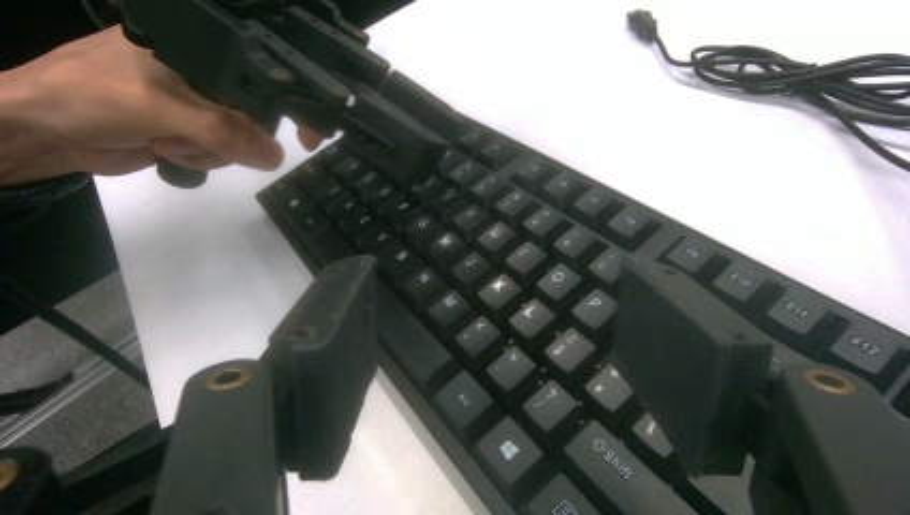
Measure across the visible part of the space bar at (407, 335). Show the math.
Actual size ~ 1.6 cm
Opposite edges: (389, 351), (421, 325)
Apparent size = sqrt((421 - 389)**2 + (351 - 325)**2) = 41 px
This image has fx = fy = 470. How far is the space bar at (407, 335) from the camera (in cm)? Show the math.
Depth = focal length * actual size / apparent size = 470 * 1.6 / 41 = 18.3 cm
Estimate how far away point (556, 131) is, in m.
0.282
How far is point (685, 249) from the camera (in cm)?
17.5
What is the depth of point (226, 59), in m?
0.166
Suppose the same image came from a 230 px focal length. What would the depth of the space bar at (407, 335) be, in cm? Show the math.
Depth = focal length * actual size / apparent size = 230 * 1.6 / 41 = 9.0 cm
